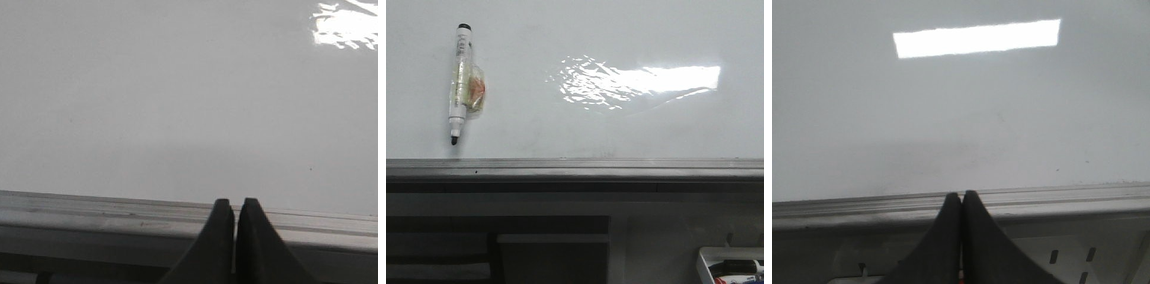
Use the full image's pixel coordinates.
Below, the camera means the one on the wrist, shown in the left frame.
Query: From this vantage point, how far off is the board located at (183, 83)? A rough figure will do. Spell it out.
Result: Twenty-three centimetres.
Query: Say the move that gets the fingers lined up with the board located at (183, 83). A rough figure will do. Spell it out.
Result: Left: three centimetres / up: one centimetre.
